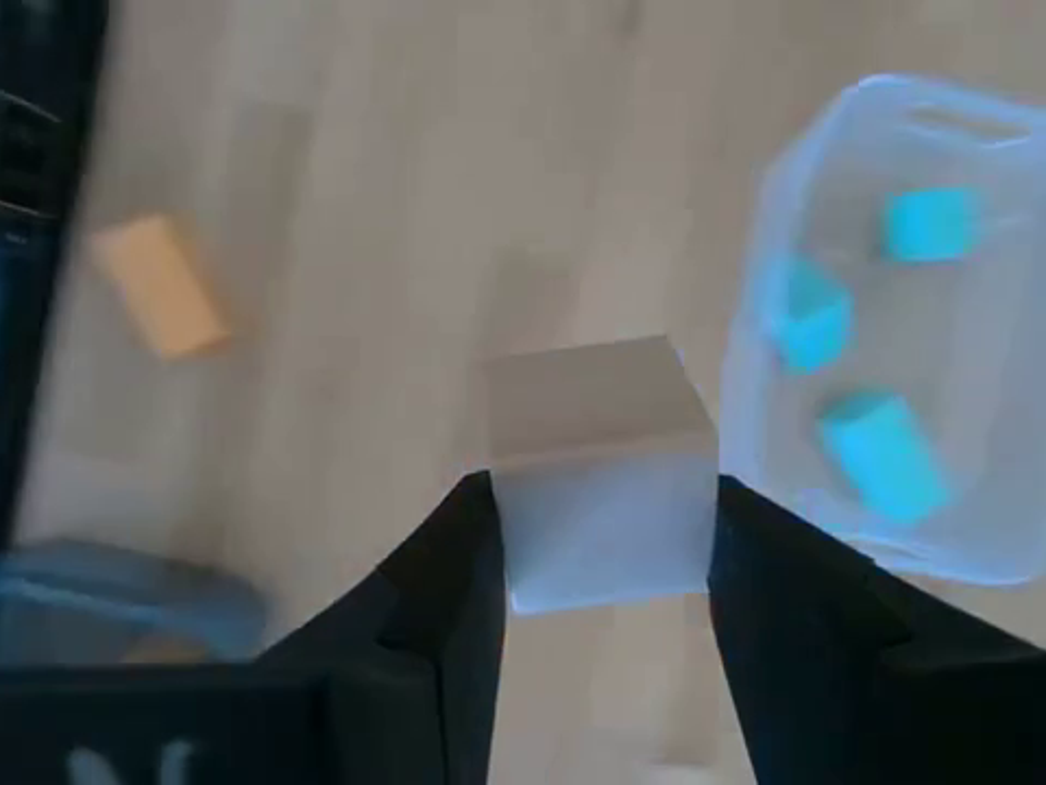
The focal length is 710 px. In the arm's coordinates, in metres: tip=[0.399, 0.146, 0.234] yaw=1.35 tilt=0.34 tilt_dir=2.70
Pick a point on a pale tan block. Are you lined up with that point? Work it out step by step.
Pale tan block: pixel (596, 491)
Where the gripper would land: (612, 507)
Error right in the picture ≈ -0.005 m
Error up in the picture ≈ 0.006 m
Picture right, in the arm's axes = (cos(yaw), sin(yaw)) = (cos(1.35), sin(1.35)) = (0.219, 0.976)
Picture up, in the arm's axes = (-sin(yaw), cos(yaw)) = (-0.976, 0.219)
Move = error right × picture right + error up × picture up = -0.005 × (0.219, 0.976) + 0.006 × (-0.976, 0.219) = (-0.007, -0.004) m
New position = tip + move = (0.399, 0.146) + (-0.007, -0.004) = (0.392, 0.142) m
Distance to move = √((-0.007)² + (-0.004)²) = 0.008 m
Lined up (within 0.02 m)? 0.008 < 0.02, so yes
